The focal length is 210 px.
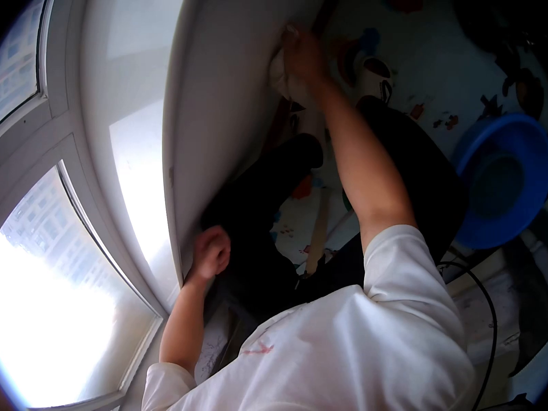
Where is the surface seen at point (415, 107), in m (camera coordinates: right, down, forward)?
(0.458, -0.324, 0.513)

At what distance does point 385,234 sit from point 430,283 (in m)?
0.08

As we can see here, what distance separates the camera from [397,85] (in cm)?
50.2

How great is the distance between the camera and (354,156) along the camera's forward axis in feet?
0.87

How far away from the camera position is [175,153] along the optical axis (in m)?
0.14

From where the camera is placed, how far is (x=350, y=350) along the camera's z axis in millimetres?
149

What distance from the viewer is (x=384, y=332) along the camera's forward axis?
0.14 metres

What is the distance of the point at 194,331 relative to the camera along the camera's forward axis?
1.067 ft

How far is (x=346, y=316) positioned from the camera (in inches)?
7.33

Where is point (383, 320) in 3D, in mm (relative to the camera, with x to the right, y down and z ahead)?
(99, 104, 149)

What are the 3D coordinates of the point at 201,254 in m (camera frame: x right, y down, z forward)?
(-0.122, 0.081, 0.329)

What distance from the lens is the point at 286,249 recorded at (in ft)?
3.75

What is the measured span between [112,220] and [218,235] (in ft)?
0.60

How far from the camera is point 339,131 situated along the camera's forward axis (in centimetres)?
27.7

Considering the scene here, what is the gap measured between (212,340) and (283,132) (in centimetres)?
107.4
